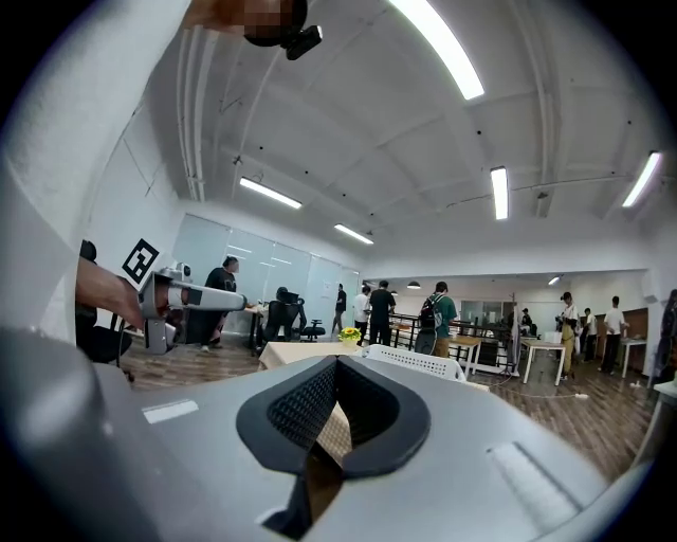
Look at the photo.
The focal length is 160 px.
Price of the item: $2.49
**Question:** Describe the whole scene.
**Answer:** A wide fisheye view shows a large room with white walls, a wood-look floor and long bright ceiling lights. Black gripper fingers are in the foreground, with a similar handheld device to the left. Several people stand around the room among tables and chairs.

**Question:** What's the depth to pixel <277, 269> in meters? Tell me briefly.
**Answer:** I'd say 3.76 m.

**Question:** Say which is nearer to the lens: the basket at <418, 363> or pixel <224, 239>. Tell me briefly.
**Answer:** I'd say the basket at <418, 363>.

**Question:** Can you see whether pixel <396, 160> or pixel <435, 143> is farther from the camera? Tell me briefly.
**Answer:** Pixel <396, 160>, I'd say.

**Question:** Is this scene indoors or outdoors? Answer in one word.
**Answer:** Indoors

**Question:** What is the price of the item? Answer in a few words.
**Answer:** $2.49

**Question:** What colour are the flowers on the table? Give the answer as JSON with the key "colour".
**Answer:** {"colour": "yellow"}

